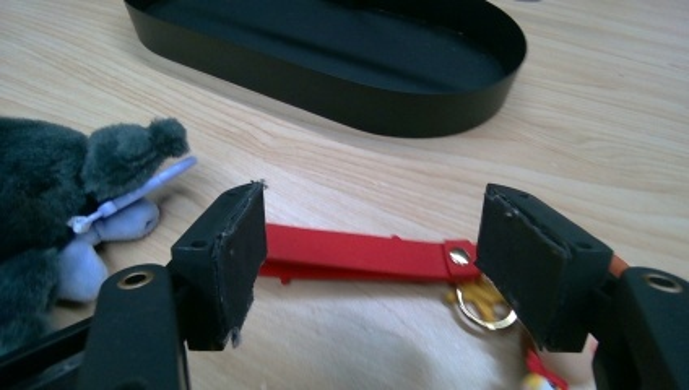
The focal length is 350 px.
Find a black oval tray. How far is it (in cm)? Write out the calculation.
Location: (400, 67)
Edge pixels: (197, 69), (517, 69)
Span in pixels = 517 - 197 = 320 px
Real span: about 21.0 cm
Distance = focal length * real span / span in pixels = 350 * 21.0 / 320 = 23.0 cm
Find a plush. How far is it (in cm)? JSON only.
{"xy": [67, 169], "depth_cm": 12.3}
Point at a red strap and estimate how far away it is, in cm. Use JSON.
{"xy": [312, 254], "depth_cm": 13.1}
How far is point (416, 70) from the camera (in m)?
0.24
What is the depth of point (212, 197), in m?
0.17
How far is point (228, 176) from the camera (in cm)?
17.5
